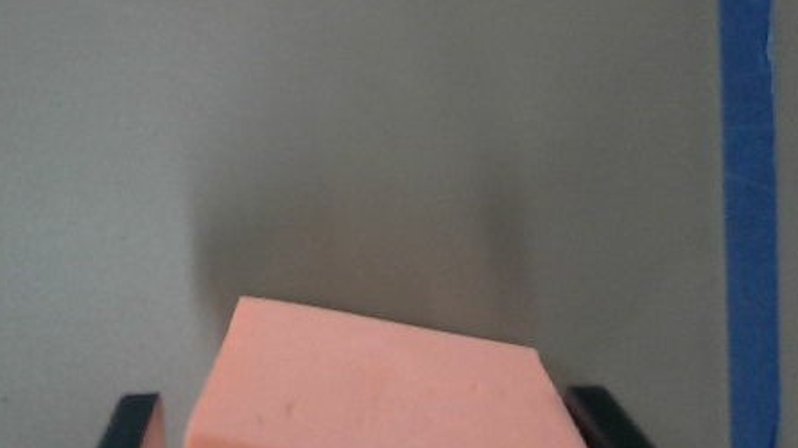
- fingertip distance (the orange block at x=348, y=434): 4.6 centimeters.
